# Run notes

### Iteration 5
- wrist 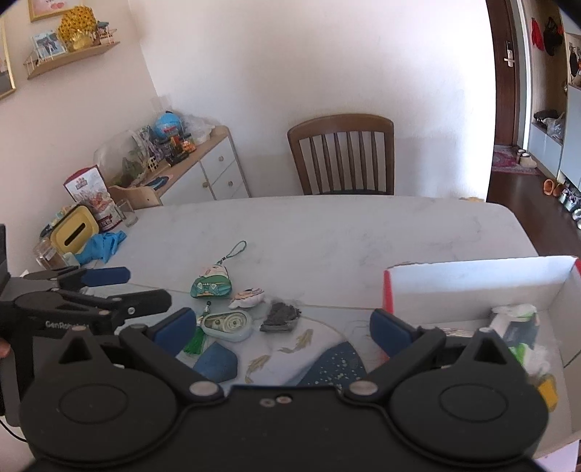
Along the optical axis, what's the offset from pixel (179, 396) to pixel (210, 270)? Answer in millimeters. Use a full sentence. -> In this image, pixel (210, 270) is behind pixel (179, 396) by roughly 386 mm.
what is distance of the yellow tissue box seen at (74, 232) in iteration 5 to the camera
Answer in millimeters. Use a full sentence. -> The camera sees the yellow tissue box seen at (74, 232) in iteration 5 at a depth of 656 mm.

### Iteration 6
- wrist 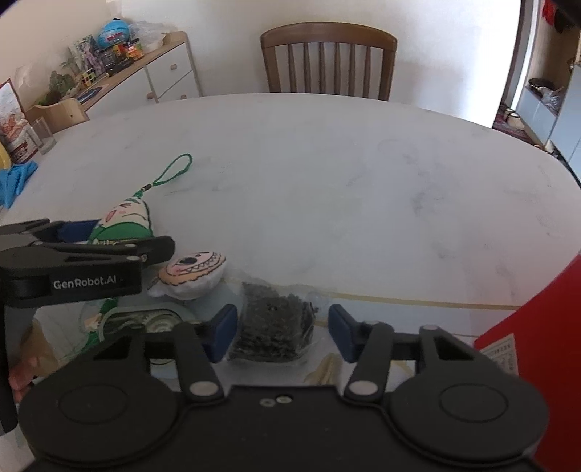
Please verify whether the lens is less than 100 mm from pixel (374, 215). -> No

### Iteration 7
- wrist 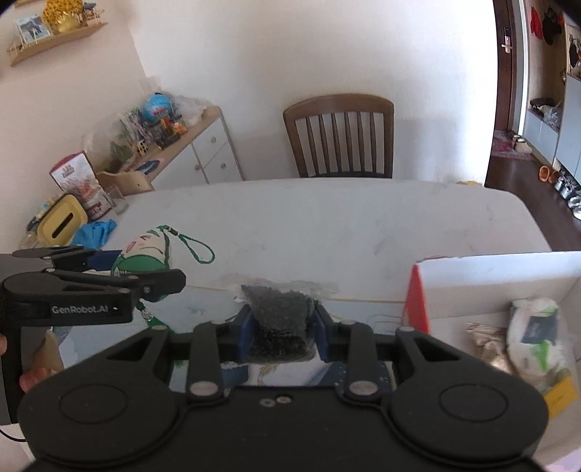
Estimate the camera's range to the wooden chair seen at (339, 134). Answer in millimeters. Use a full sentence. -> In camera coordinates, the wooden chair seen at (339, 134) has a depth of 1080 mm.
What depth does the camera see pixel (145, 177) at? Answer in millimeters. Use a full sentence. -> Looking through the camera, pixel (145, 177) is about 746 mm away.
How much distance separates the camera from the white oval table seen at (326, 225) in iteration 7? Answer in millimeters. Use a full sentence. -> From where the picture was taken, the white oval table seen at (326, 225) in iteration 7 is about 467 mm away.
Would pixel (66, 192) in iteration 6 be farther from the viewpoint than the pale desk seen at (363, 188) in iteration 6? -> Yes
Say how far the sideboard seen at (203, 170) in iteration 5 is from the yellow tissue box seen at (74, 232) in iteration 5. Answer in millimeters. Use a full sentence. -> Taking depth into account, the sideboard seen at (203, 170) in iteration 5 and the yellow tissue box seen at (74, 232) in iteration 5 are 592 mm apart.
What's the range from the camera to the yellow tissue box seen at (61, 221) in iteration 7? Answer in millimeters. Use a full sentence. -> In camera coordinates, the yellow tissue box seen at (61, 221) in iteration 7 has a depth of 590 mm.
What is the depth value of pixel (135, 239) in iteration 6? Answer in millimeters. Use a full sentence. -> By my estimate, pixel (135, 239) in iteration 6 is 163 mm from the camera.
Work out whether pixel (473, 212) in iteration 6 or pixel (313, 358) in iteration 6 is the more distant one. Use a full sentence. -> Looking at pixel (473, 212) in iteration 6 and pixel (313, 358) in iteration 6, the one further back is pixel (473, 212) in iteration 6.
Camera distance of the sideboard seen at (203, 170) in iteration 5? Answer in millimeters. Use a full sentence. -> The sideboard seen at (203, 170) in iteration 5 sits 1071 mm from the camera.
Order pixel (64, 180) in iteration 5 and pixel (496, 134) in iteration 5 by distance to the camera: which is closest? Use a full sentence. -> Of the two, pixel (64, 180) in iteration 5 and pixel (496, 134) in iteration 5, the one nearest the camera is pixel (64, 180) in iteration 5.
